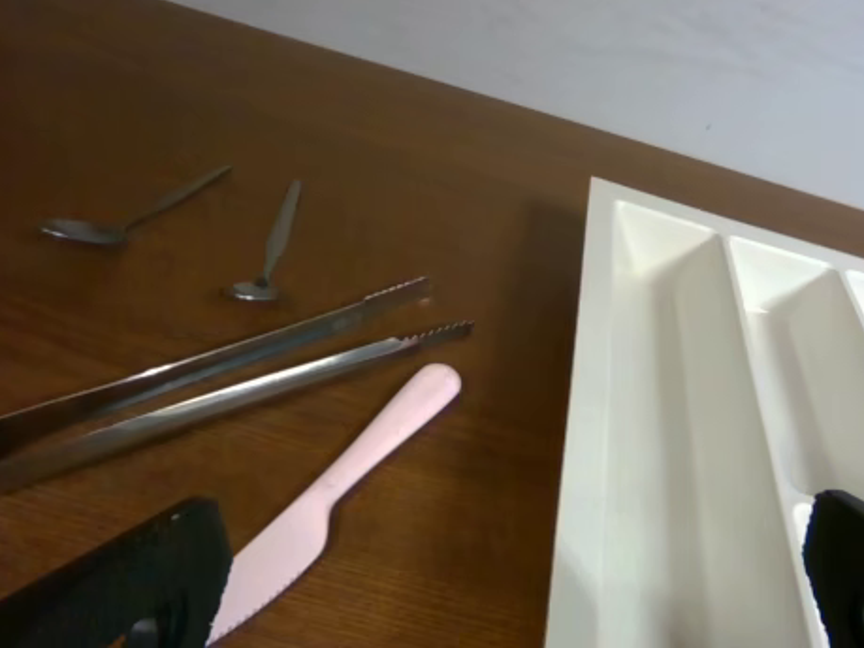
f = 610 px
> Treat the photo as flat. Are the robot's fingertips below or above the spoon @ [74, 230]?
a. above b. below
b.
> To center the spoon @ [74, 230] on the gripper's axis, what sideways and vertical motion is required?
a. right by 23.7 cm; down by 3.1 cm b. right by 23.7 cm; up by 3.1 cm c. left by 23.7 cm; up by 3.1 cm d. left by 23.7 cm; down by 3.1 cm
d.
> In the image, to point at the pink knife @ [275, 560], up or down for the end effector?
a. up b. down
b.
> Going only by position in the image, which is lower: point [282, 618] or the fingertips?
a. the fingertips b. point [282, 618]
b.
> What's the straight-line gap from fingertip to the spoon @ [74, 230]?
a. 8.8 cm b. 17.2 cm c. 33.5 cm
c.
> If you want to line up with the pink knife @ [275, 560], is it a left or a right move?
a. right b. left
b.
